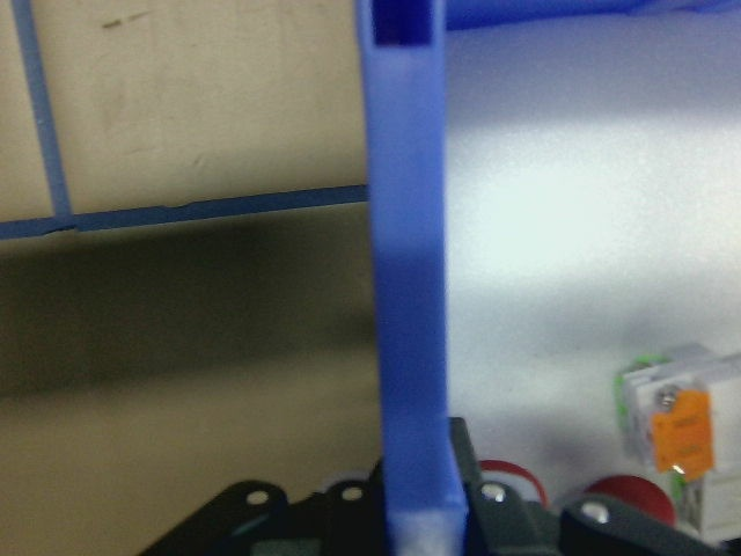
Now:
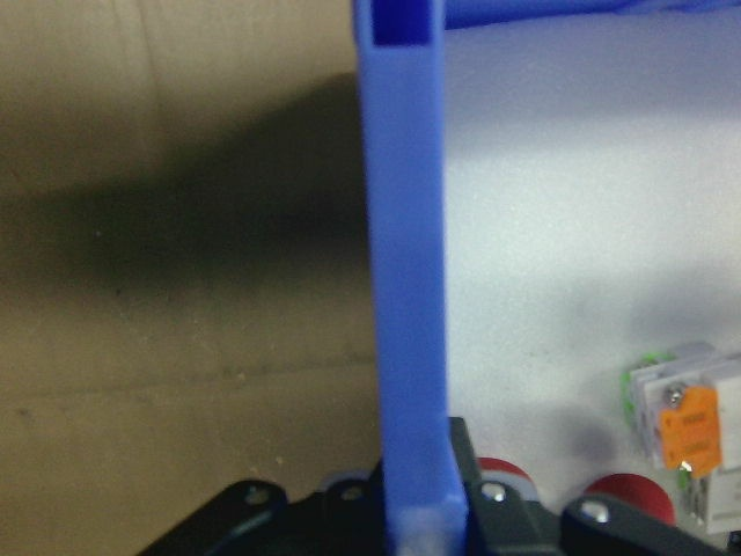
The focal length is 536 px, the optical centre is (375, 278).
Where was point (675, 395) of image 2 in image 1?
moved
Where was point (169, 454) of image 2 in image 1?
out of view
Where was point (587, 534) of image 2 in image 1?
on the gripper
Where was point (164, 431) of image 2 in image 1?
out of view
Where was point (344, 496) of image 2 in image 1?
on the gripper
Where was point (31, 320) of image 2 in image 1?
hidden
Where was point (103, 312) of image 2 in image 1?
hidden
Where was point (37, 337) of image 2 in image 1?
hidden
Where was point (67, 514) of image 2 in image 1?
out of view
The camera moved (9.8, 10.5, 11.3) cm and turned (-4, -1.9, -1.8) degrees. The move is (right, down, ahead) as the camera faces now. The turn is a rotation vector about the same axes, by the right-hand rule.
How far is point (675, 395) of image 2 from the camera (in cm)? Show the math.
Match in image 1: it moved, so can't triangulate
Depth by eye ≈ 17.5 cm
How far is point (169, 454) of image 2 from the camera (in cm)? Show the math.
Match in image 1: out of view, so can't triangulate
Depth by eye ≈ 26.3 cm
